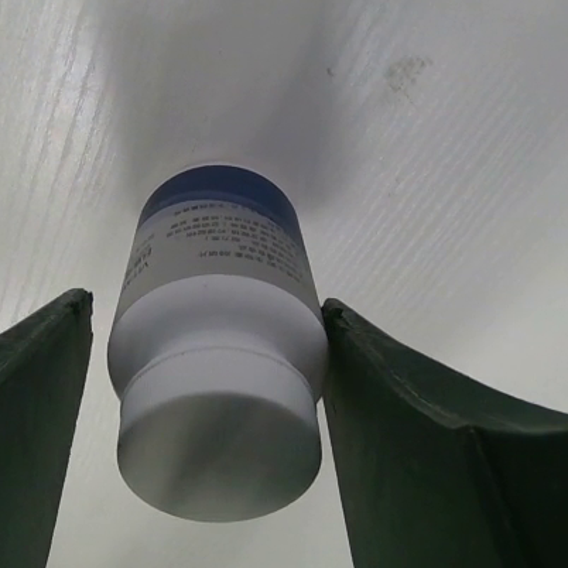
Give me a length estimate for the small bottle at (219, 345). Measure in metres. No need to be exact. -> It's about 0.09 metres long.
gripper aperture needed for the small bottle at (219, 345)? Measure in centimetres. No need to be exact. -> Close to 5 centimetres.
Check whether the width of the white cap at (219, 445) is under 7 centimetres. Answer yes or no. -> Yes
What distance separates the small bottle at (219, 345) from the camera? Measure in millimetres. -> Depth: 105 millimetres.
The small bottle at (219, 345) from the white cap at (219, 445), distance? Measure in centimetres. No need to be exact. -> Best guess: 2 centimetres.
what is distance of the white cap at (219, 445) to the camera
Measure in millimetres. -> Its depth is about 102 millimetres.
